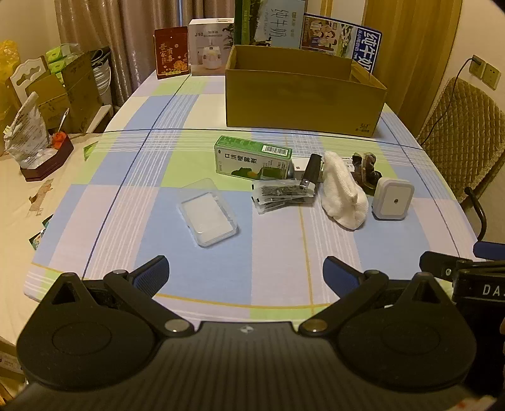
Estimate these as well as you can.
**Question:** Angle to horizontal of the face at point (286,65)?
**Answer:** 88°

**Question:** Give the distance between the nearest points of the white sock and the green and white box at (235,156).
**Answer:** 4.9 cm

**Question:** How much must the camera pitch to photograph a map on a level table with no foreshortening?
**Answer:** 39°

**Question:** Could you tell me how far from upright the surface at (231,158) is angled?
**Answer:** 2°

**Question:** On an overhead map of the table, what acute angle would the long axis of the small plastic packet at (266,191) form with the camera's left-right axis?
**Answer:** 7°

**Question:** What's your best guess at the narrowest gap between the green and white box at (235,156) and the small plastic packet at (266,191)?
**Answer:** 1.3 cm

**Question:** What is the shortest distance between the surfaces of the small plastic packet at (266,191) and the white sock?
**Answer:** 1.5 cm

